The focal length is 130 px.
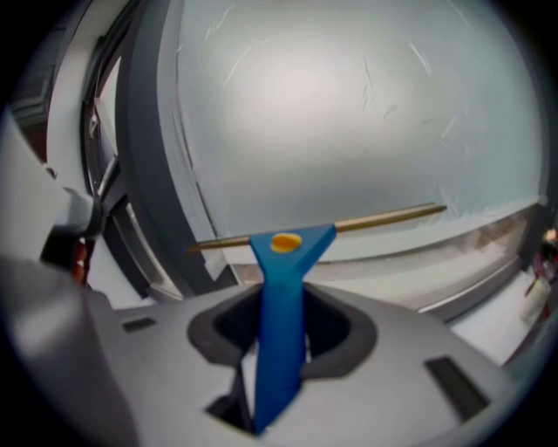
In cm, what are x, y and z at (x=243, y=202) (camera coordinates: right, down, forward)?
(-7.3, -3.7, 24.2)

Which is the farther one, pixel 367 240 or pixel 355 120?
pixel 367 240

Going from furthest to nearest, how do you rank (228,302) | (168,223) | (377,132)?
(168,223), (377,132), (228,302)

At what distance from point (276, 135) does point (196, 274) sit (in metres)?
0.30

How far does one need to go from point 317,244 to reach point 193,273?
26.0 cm

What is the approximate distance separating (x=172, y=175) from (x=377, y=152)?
0.35m

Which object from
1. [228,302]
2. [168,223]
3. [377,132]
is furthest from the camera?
[168,223]

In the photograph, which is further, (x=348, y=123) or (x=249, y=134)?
(x=249, y=134)

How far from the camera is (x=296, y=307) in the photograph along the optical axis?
0.09m

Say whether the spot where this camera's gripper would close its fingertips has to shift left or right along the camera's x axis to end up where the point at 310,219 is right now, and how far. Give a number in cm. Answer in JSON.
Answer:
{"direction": "right", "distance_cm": 5.8}

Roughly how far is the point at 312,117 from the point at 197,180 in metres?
0.25

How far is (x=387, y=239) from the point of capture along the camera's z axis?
208mm

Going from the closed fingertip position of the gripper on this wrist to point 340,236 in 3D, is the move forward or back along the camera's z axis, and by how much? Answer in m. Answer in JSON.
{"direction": "forward", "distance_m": 0.120}

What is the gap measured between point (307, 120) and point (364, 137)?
90 millimetres

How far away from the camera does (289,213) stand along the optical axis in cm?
23.1

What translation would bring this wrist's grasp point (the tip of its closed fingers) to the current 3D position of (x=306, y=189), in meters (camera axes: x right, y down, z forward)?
(0.047, -0.106, 0.101)

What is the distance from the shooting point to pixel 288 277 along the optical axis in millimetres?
97

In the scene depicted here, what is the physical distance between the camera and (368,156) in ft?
0.54

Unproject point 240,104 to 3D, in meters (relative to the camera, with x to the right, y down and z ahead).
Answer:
(-0.069, -0.195, 0.170)

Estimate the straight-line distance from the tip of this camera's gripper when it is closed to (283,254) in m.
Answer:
0.03

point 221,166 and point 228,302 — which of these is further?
point 221,166

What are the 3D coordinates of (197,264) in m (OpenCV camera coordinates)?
(-0.177, 0.090, 0.240)

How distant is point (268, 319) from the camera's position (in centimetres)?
8.5

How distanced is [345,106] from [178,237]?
0.36m

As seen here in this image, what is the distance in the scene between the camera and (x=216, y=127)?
0.19 meters

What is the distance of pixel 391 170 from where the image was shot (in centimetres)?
16.3

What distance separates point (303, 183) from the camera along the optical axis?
0.673ft
